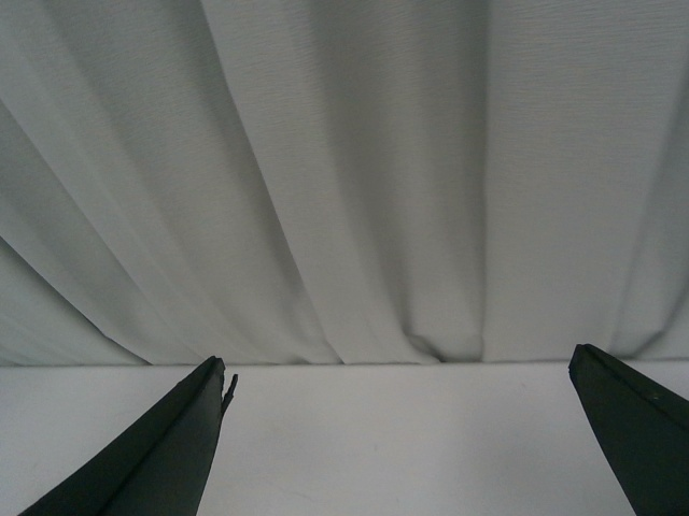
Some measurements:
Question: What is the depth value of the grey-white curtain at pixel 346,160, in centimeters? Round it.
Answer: It's roughly 23 centimeters from the lens.

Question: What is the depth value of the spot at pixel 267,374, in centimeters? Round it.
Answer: It's roughly 42 centimeters from the lens.

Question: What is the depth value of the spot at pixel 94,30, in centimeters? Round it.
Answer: It's roughly 20 centimeters from the lens.

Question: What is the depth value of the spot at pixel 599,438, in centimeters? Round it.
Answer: It's roughly 9 centimeters from the lens.

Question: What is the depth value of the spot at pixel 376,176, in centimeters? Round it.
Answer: It's roughly 25 centimeters from the lens.

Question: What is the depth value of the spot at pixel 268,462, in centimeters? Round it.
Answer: It's roughly 35 centimeters from the lens.

